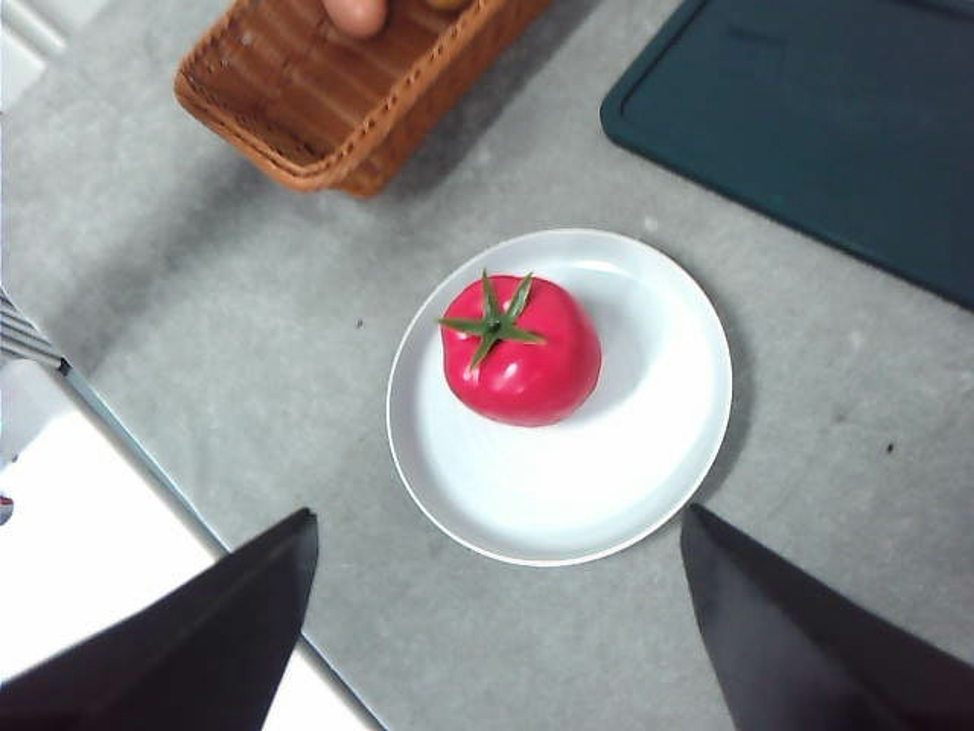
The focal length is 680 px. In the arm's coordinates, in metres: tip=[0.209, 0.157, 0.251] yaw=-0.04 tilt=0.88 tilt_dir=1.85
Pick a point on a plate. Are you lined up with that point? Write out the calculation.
Plate: pixel (639, 459)
Where the gripper would land if it went straight down: (672, 630)
Error right in the image ≈ -0.006 m
Error up in the image ≈ 0.080 m
Image right, in the arm's axes = (cos(yaw), sin(yaw)) = (cos(-0.04), sin(-0.04)) = (0.999, -0.040)
Image up, in the arm's axes = (-sin(yaw), cos(yaw)) = (0.040, 0.999)
Move = error right × image right + error up × image up = -0.006 × (0.999, -0.040) + 0.080 × (0.040, 0.999) = (-0.003, 0.080) m
Target = tip + move = (0.209, 0.157) + (-0.003, 0.080) = (0.206, 0.237) m
Distance to move = √((-0.003)² + 0.080²) = 0.080 m
Lined up (within 0.02 m)? 0.080 ≥ 0.02, so no
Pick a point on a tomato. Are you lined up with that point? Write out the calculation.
Tomato: pixel (521, 351)
Where the gripper would land if it went straight down: (672, 630)
Error right in the image ≈ -0.049 m
Error up in the image ≈ 0.119 m
Image right, in the arm's axes = (cos(yaw), sin(yaw)) = (cos(-0.04), sin(-0.04)) = (0.999, -0.040)
Image up, in the arm's axes = (-sin(yaw), cos(yaw)) = (0.040, 0.999)
Move = error right × image right + error up × image up = -0.049 × (0.999, -0.040) + 0.119 × (0.040, 0.999) = (-0.044, 0.121) m
Target = tip + move = (0.209, 0.157) + (-0.044, 0.121) = (0.165, 0.278) m
Distance to move = √((-0.044)² + 0.121²) = 0.129 m
Lined up (within 0.02 m)? 0.129 ≥ 0.02, so no
